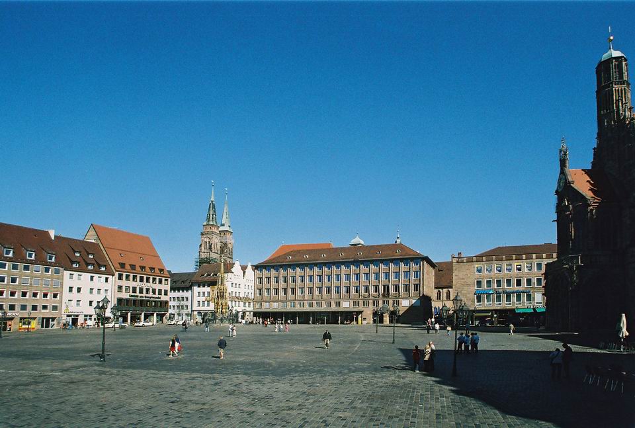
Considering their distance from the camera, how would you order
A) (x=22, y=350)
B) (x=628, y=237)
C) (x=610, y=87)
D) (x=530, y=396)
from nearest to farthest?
1. (x=530, y=396)
2. (x=22, y=350)
3. (x=628, y=237)
4. (x=610, y=87)

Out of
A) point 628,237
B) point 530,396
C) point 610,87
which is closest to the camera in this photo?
point 530,396

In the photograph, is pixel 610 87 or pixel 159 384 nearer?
pixel 159 384

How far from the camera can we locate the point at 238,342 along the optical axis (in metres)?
50.3

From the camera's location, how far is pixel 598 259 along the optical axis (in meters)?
65.7

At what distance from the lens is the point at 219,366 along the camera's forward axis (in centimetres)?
2933

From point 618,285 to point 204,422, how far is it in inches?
2415

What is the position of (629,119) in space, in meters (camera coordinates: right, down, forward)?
(37.54, -11.38, 69.19)

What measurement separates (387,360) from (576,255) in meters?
41.7

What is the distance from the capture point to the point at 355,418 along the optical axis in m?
16.2

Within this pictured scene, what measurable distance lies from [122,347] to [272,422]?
30.7 m

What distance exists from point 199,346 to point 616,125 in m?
59.4

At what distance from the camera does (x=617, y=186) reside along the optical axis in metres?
69.9

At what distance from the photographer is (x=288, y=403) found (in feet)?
60.5

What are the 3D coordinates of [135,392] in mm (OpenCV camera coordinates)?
(-6524, 6393, 20578)

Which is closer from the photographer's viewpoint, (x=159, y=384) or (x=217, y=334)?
(x=159, y=384)

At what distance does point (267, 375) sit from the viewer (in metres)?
25.8

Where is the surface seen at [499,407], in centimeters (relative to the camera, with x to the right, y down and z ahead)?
(566, 602, 1792)

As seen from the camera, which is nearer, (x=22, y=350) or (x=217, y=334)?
(x=22, y=350)

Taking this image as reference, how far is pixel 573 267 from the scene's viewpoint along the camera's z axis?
6519cm

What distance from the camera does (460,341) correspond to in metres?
37.4

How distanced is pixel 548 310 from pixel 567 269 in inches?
328

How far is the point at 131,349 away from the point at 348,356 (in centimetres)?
1612
